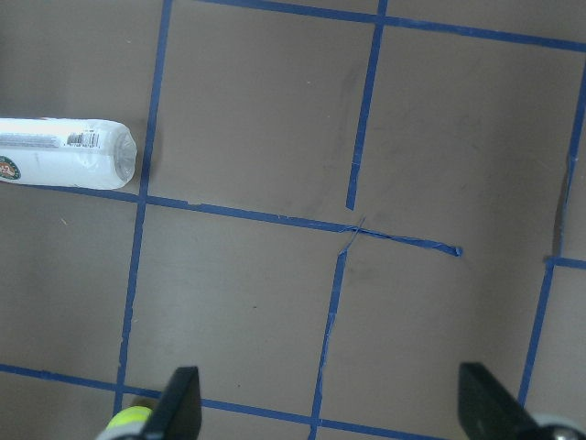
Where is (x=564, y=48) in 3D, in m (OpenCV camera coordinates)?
(0.298, -0.191, 0.465)

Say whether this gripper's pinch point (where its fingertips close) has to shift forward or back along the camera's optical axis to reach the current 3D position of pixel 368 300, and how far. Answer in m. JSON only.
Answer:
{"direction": "forward", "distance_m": 0.341}

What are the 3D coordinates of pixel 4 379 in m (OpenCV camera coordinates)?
(-0.368, 0.201, 0.535)

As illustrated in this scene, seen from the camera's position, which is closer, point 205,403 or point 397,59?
point 397,59

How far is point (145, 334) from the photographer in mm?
519

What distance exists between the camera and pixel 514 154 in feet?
1.567

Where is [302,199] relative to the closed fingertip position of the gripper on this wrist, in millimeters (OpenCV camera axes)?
(-2, -83, 335)

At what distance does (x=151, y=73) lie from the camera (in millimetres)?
491

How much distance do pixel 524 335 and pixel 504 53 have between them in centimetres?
32.2

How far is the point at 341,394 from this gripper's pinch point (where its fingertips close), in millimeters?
387

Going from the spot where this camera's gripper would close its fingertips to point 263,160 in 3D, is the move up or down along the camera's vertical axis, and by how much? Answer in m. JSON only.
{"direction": "up", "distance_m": 0.128}

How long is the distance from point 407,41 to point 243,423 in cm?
49.1

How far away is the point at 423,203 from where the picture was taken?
488mm

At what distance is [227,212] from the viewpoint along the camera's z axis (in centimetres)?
50.1

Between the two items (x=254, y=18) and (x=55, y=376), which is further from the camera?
(x=55, y=376)

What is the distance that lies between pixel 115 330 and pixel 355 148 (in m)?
0.363

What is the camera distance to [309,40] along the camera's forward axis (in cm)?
47.9

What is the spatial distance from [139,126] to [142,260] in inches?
6.29

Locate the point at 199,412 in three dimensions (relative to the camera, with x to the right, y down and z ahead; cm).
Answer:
(-3.2, 6.5, 14.5)

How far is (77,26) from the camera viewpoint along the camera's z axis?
1.611 ft

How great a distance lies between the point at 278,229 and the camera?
50.0 centimetres

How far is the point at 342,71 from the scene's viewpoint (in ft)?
1.574

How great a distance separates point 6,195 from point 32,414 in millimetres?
279

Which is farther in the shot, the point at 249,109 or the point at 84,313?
the point at 84,313

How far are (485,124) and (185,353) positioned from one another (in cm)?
44.3
